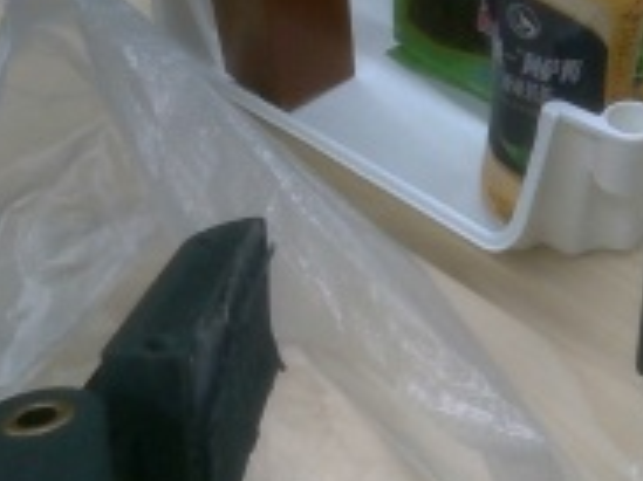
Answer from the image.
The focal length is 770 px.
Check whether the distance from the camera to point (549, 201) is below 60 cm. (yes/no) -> yes
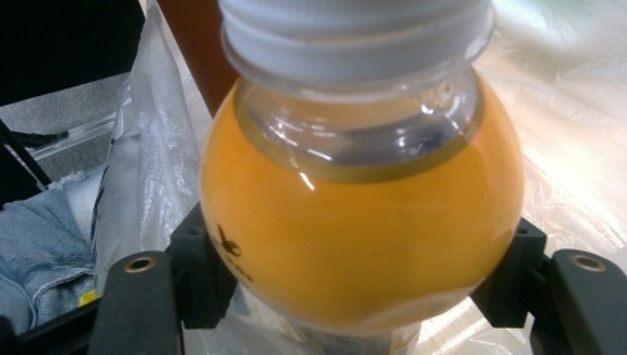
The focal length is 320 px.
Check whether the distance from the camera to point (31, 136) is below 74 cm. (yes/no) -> no
